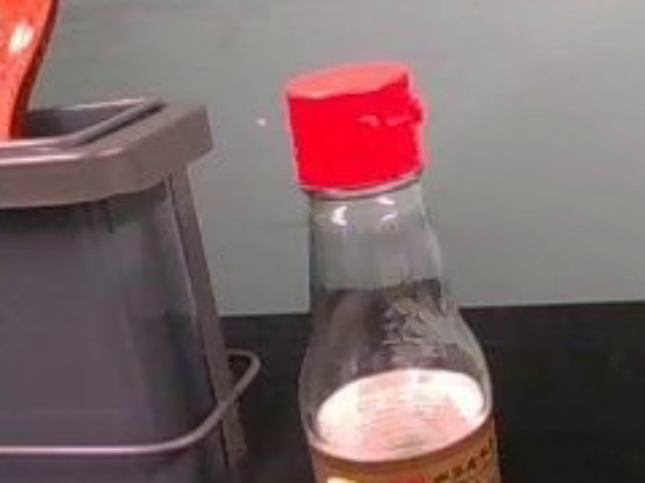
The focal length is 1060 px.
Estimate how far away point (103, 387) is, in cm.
28.7
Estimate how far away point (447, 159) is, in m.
0.862
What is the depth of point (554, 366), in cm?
48.3
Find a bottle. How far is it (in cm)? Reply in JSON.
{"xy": [396, 374], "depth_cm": 25.0}
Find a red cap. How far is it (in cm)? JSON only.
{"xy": [356, 114], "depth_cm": 23.0}
